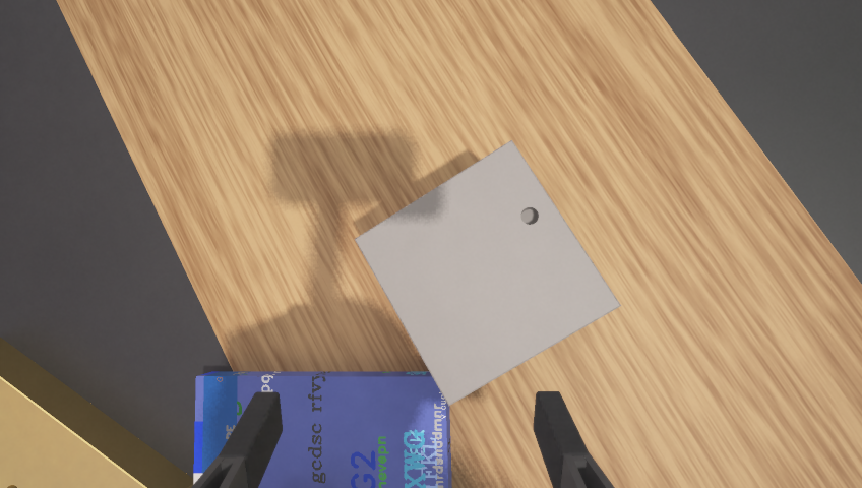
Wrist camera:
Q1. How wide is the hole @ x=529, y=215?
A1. 0.6 centimetres

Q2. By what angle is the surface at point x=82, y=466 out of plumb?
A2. 90 deg

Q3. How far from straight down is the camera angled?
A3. 11 deg

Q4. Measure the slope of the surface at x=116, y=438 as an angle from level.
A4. 90 deg

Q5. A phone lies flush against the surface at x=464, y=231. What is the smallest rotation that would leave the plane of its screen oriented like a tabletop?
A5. 0 deg

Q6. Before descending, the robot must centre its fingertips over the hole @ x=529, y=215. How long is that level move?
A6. 7.3 centimetres

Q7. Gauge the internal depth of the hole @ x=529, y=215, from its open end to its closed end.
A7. 0.5 centimetres

